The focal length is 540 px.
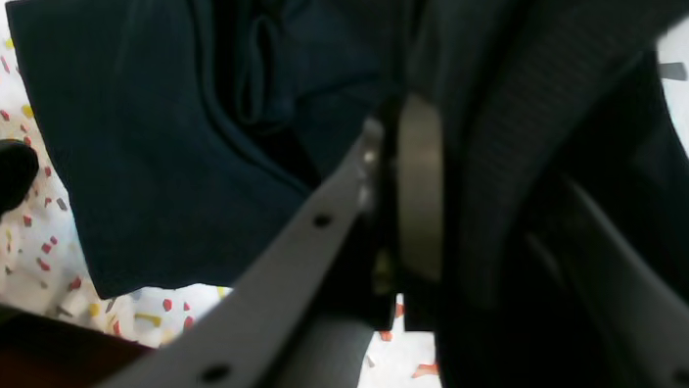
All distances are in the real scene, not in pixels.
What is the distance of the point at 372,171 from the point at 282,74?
150 millimetres

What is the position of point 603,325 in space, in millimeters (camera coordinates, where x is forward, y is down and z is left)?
(62, 16, -32)

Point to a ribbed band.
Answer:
[566,67]

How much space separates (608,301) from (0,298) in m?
0.589

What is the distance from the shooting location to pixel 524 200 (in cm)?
8.7

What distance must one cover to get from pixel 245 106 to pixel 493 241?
186 millimetres

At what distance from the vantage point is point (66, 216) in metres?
0.434

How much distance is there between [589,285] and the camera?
6.8cm

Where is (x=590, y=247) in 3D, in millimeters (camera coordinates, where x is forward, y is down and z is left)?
(75, 8, -37)

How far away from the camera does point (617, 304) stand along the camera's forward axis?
0.208ft

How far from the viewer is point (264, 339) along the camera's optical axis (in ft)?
0.214

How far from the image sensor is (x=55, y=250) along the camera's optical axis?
18.14 inches

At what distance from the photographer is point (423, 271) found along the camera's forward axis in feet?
0.307

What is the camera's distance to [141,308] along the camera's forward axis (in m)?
0.411
